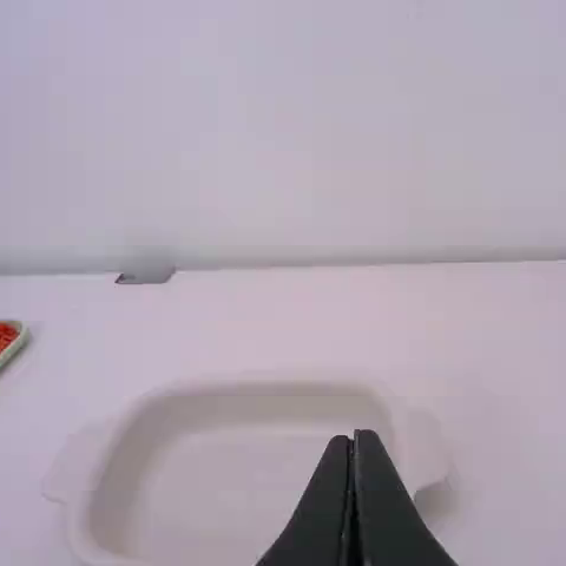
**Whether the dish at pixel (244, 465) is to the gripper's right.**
No

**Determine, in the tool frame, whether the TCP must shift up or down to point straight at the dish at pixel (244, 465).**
The gripper should go down.

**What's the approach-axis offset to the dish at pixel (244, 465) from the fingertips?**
6.5 inches more.

